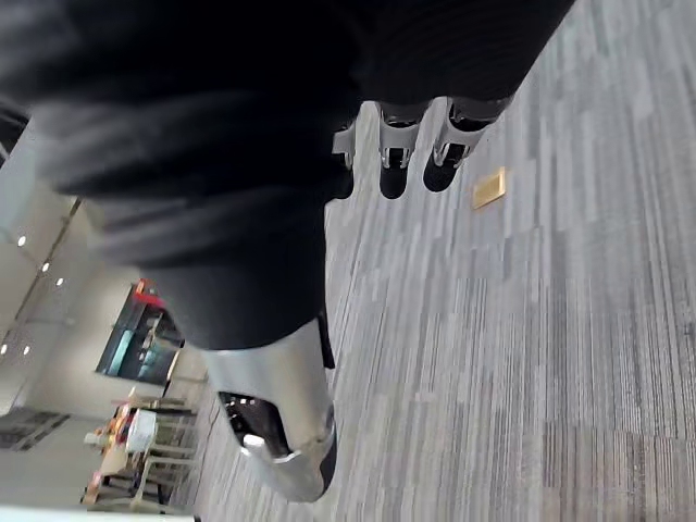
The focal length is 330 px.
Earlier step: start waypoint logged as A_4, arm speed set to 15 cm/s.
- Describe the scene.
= A robot hand with a black covering and silver and black fingers is held over a striped grey carpet. A small brass-coloured plate is set in the floor. The view is tilted, with a cluttered table, chairs, a dark screen or window and ceiling lights in the background.
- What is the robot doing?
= No clear task; its hand is empty
- What is the distance between the camera and the small brass floor plate at (488, 186) (m)? Just the number.
= 0.999
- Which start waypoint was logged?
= The start waypoint was logged as A_4.
